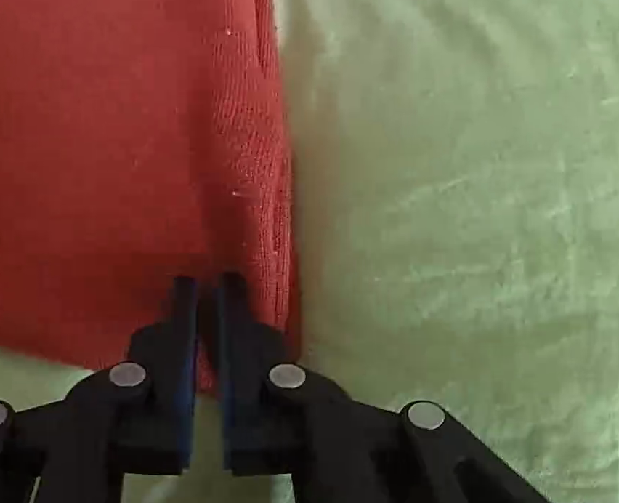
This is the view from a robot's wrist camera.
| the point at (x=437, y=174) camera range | 4.7 inches |
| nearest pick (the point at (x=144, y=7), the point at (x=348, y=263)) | the point at (x=348, y=263) |
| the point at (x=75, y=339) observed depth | 4.9 inches |
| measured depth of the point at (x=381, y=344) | 4.2 inches |
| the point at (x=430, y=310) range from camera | 4.1 inches |
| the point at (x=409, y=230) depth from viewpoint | 4.5 inches |
